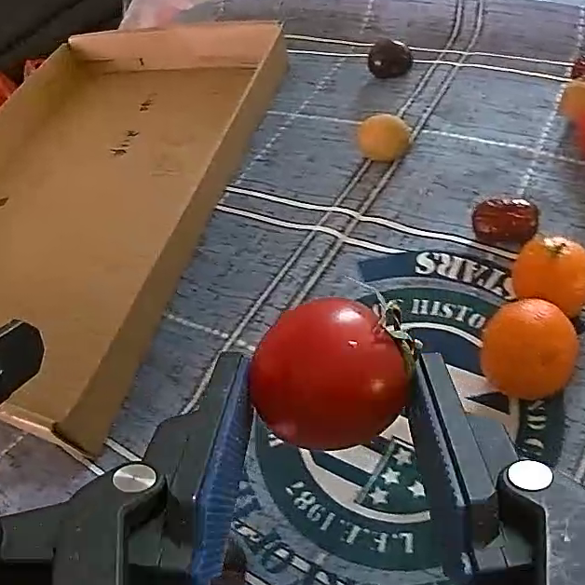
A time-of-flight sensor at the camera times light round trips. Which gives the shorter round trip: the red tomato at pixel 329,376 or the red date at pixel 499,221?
The red tomato
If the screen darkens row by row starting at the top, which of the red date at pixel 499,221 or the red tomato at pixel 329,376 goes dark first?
The red date
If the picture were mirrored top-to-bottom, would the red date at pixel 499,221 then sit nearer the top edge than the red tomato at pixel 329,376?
No
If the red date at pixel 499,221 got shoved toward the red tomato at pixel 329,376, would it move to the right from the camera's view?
No
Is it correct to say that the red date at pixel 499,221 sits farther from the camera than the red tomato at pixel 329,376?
Yes
